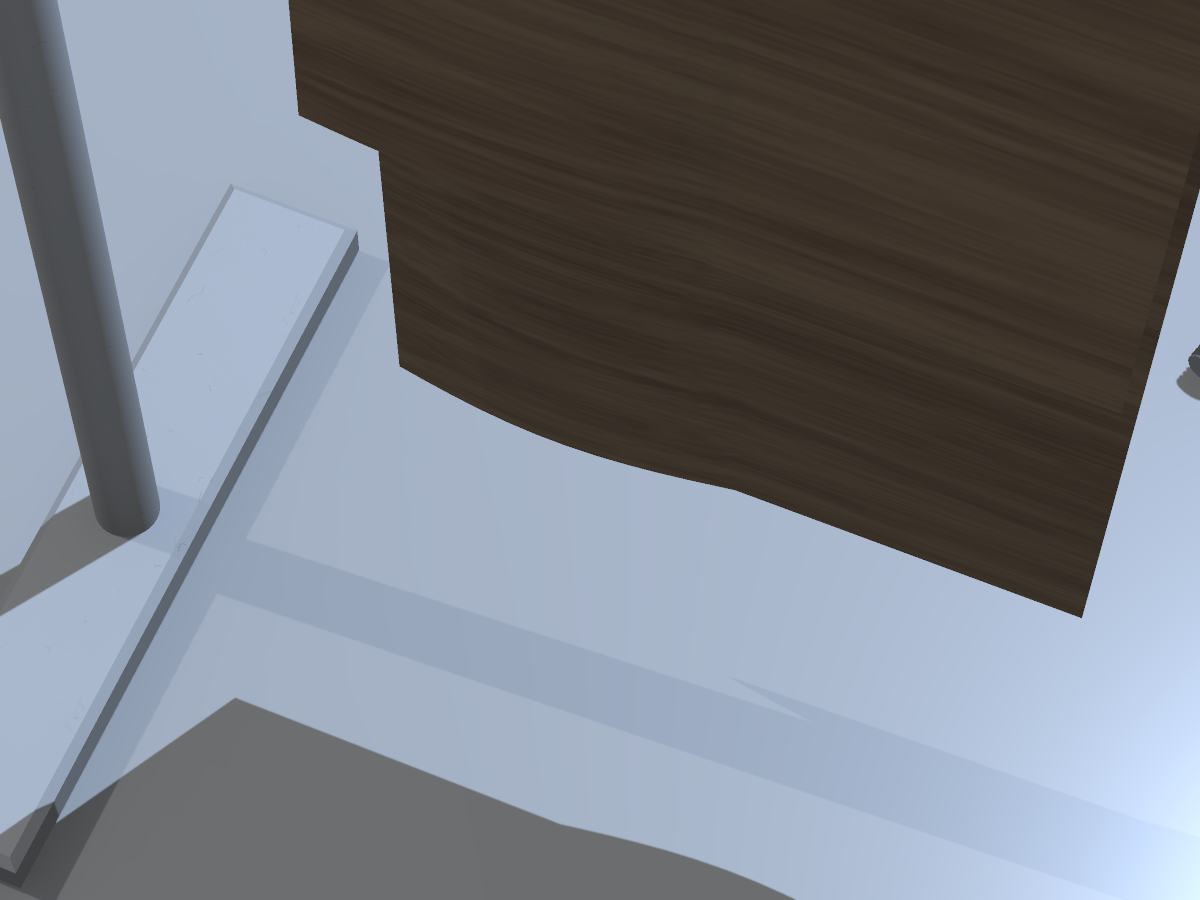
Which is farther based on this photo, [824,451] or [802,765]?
[802,765]

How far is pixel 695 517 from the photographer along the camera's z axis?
0.795 meters

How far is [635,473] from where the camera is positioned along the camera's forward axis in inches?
31.47

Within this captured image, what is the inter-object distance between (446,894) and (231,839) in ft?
0.146

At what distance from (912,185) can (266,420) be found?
0.289m

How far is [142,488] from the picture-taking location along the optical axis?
2.506ft

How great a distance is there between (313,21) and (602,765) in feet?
0.802

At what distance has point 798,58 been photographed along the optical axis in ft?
1.715

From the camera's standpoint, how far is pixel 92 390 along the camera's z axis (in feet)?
2.373

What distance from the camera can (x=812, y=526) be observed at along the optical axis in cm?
79.4

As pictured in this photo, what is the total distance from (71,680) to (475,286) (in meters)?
0.150

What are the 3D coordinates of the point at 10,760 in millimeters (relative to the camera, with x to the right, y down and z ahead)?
(-117, 62, 755)

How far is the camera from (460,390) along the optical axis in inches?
27.66

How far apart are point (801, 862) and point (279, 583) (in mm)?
123

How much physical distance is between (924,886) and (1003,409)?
157 mm

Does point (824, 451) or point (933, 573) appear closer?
point (824, 451)

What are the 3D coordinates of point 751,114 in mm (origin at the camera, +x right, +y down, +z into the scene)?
(21, -47, 539)

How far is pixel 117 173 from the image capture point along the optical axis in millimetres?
833

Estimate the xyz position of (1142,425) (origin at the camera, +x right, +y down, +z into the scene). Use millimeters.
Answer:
(115, -5, 806)

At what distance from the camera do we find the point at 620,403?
0.679m

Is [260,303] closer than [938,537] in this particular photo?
No
